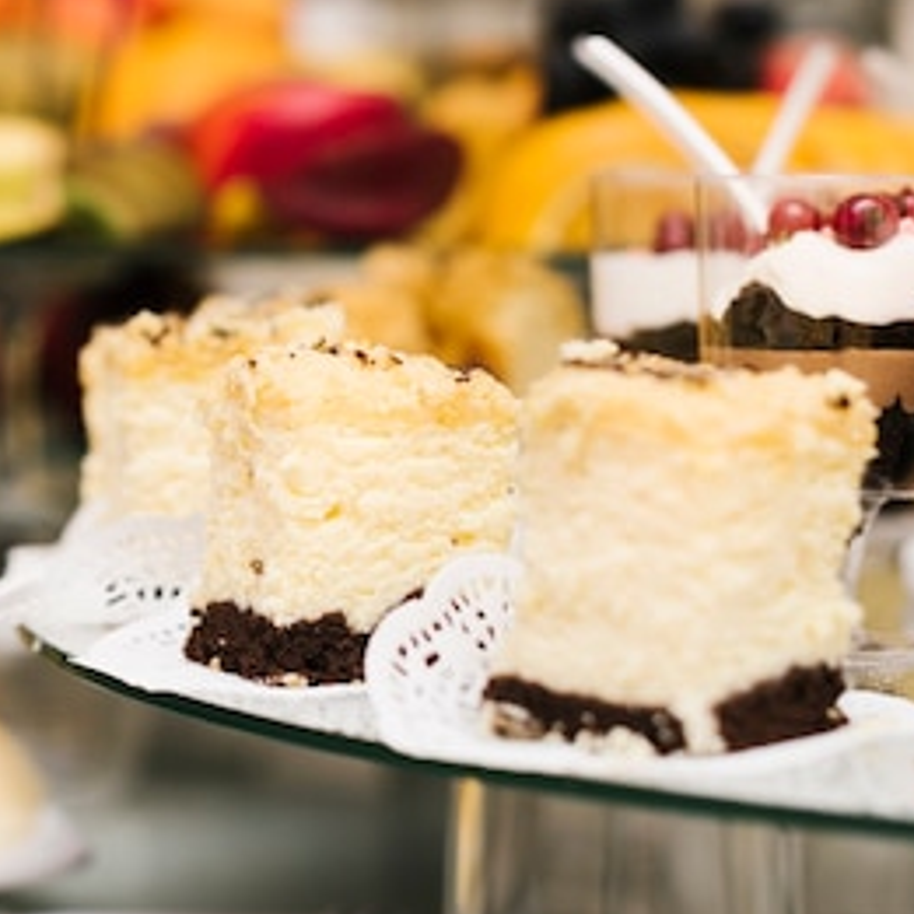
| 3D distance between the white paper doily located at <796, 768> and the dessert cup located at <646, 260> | 16.0 cm |
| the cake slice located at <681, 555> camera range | 61.4 cm |
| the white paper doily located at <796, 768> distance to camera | 60.8 cm |
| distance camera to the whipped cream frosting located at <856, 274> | 67.2 cm |
